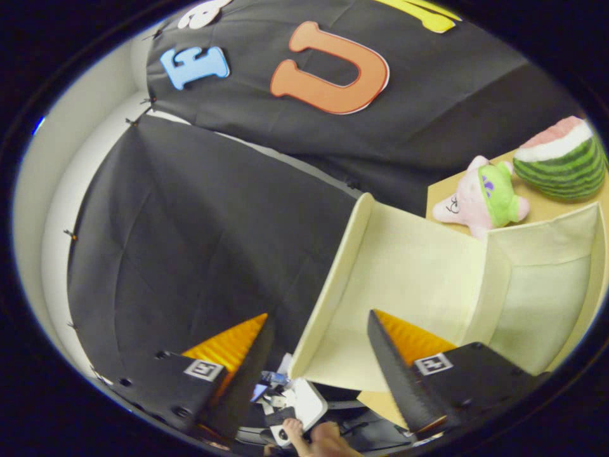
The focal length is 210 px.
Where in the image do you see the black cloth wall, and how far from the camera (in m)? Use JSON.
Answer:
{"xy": [188, 241], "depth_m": 0.700}

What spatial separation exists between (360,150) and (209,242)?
2.180 feet

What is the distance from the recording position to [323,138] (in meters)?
0.669

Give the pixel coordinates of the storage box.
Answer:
(410, 279)

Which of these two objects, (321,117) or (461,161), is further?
(321,117)

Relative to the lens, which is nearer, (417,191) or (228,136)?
(417,191)

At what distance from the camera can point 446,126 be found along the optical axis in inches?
15.85

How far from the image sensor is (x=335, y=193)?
776 mm

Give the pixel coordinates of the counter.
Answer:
(543, 209)

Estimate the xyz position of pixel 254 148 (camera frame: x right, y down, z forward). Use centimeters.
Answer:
(-21.8, -39.9, 82.4)

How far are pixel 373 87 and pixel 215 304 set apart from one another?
958mm

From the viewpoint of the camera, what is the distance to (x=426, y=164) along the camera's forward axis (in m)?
0.569

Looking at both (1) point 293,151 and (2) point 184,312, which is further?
(1) point 293,151

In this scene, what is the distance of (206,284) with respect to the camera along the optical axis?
2.264ft

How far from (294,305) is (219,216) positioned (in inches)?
19.07

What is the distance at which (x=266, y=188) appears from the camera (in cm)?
76.1

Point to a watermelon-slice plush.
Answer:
(563, 158)

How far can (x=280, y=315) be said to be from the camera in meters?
0.761

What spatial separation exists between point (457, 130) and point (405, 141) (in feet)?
0.587

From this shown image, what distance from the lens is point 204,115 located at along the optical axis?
737 mm

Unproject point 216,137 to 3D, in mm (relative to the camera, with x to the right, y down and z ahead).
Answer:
(-383, -453, 764)
